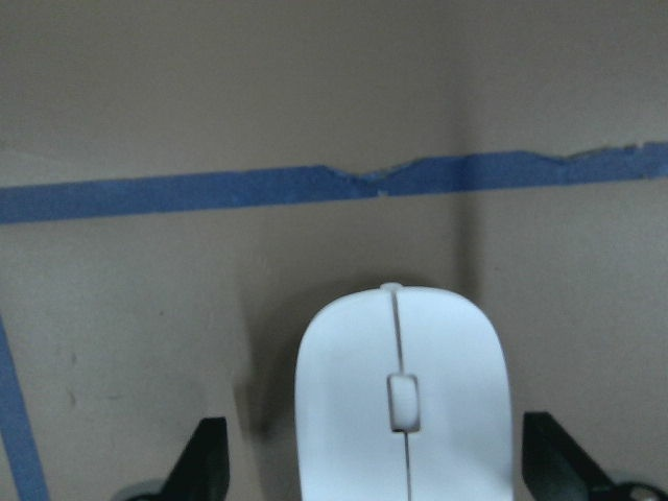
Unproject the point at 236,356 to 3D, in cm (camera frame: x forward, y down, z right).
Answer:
(14.5, 3.2, -3.0)

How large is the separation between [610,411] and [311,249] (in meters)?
0.107

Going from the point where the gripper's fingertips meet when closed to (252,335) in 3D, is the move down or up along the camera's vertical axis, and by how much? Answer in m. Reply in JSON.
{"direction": "up", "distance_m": 0.032}

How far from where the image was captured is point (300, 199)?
0.438ft

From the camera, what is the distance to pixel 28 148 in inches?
5.08

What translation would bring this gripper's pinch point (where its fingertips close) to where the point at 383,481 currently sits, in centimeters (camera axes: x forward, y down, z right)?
(-3.2, 0.3, 0.1)

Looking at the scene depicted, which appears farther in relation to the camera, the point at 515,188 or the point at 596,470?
the point at 515,188

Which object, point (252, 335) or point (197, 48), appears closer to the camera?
point (197, 48)

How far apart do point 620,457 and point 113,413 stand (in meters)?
0.162

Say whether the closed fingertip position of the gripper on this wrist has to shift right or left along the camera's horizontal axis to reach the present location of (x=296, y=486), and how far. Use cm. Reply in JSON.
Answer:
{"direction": "left", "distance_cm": 2.5}

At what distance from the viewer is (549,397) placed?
150 millimetres

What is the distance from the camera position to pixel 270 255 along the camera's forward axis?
137 millimetres

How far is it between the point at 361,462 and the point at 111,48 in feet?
0.409

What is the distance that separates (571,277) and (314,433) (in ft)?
0.279

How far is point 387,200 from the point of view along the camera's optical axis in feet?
0.439

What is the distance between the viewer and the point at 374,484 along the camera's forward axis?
12.8 cm

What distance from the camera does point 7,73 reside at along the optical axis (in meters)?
0.124

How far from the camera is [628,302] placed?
142 mm

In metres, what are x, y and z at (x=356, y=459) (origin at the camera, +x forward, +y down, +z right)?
(0.127, 0.055, 0.005)

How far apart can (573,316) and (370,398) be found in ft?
0.219

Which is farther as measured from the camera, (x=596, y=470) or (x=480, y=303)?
(x=480, y=303)

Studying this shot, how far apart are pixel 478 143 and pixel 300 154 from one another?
0.048 metres

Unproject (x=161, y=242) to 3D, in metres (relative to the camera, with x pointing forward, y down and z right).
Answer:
(0.136, -0.002, -0.049)

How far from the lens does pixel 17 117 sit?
12.7 cm

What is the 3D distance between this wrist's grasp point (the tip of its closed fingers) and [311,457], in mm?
37
